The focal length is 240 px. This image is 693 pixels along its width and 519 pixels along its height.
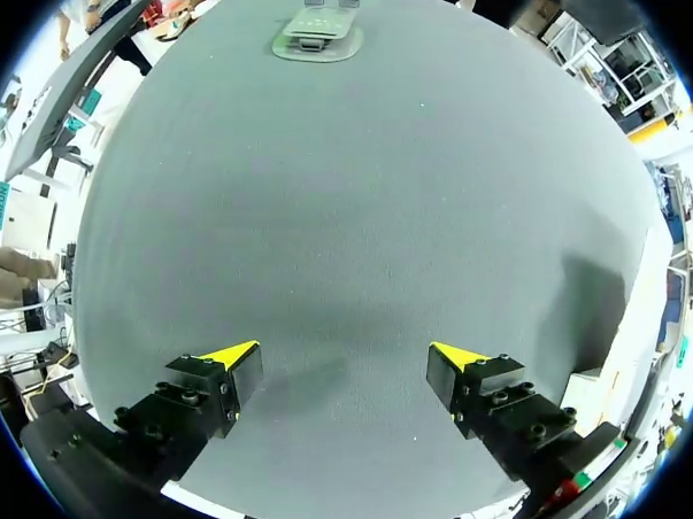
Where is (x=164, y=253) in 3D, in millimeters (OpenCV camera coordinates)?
(-130, -5, 139)

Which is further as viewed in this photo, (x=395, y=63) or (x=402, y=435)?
(x=395, y=63)

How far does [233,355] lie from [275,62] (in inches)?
8.81

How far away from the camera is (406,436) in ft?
0.451

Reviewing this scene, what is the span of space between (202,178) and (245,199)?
41mm

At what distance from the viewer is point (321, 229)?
14.5cm

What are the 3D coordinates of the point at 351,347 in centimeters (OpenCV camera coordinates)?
(0.3, 5.3, 14.1)

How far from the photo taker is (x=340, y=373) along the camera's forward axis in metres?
0.139

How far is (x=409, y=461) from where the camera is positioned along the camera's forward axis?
136mm

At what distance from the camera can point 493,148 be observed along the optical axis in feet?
0.517

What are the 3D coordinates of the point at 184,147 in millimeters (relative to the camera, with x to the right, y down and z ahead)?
(-127, -88, 145)

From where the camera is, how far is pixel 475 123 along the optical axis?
0.520ft

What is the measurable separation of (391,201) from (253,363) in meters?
0.121

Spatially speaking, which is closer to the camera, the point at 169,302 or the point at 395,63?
the point at 169,302

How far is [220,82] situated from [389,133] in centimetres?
15.7

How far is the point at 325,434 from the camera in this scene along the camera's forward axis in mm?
135

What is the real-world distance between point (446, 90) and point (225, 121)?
0.184m

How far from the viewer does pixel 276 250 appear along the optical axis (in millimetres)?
143

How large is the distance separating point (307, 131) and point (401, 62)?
11.7 centimetres

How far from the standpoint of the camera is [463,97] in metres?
0.160
